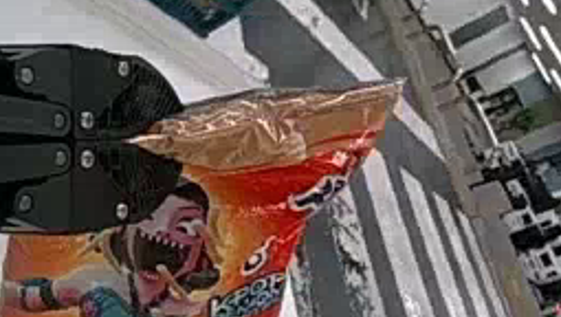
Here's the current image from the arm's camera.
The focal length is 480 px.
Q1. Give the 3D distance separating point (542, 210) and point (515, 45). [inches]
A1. 129

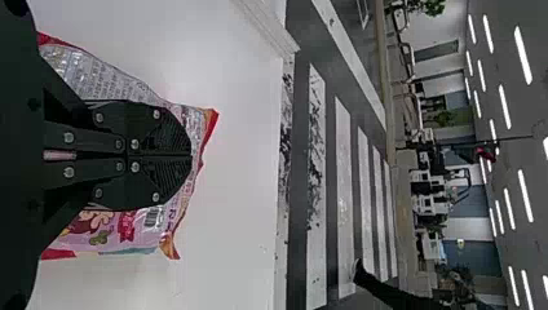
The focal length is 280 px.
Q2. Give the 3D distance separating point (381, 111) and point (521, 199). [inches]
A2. 173

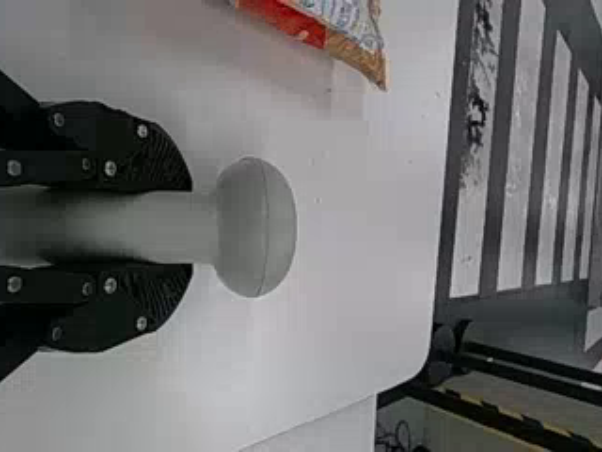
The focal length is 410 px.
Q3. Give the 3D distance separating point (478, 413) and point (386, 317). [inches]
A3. 40

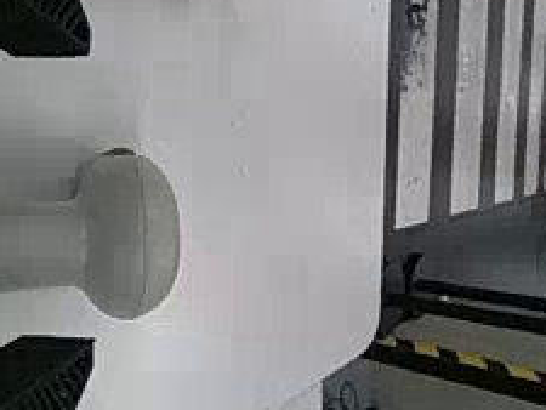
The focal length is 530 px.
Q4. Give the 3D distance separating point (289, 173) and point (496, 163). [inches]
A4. 141

